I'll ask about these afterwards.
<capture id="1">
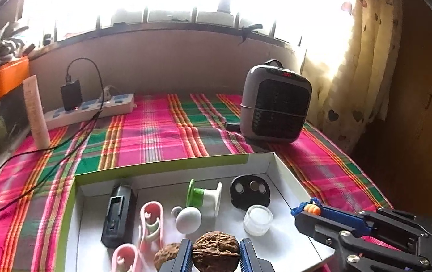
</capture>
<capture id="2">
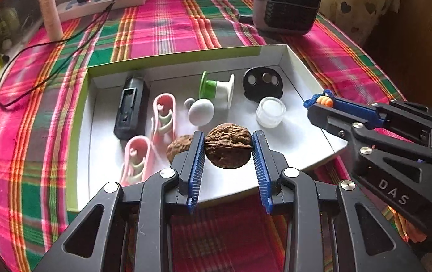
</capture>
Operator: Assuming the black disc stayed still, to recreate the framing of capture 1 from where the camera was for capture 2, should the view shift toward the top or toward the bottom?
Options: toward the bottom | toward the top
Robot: toward the top
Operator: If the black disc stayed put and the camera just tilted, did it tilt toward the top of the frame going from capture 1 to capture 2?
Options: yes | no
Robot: no
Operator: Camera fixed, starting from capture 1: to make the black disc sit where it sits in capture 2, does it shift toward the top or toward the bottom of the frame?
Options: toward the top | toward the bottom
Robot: toward the top
